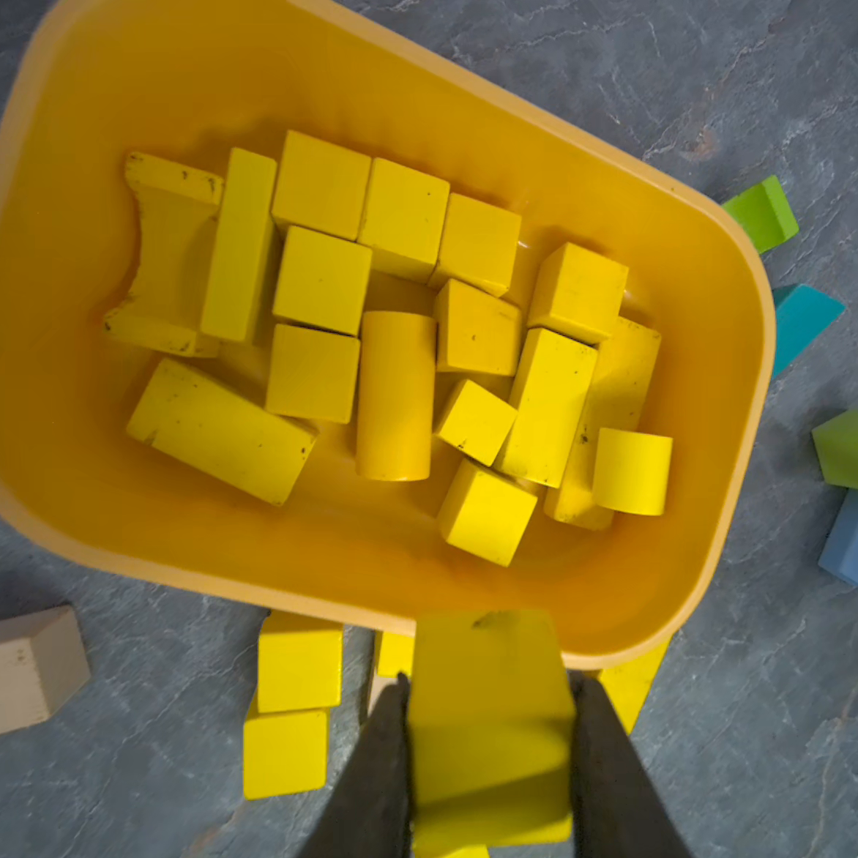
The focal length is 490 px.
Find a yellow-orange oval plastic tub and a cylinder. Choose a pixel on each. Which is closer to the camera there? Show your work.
Yellow-orange oval plastic tub: at (60, 228), depth ≈ 14.6 cm
Cylinder: at (395, 394), depth ≈ 18.8 cm
Compare the depths: 14.6 < 18.8
Closer to the camera: yellow-orange oval plastic tub
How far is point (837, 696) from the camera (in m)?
0.29
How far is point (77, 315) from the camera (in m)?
0.16
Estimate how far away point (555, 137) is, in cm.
15.9
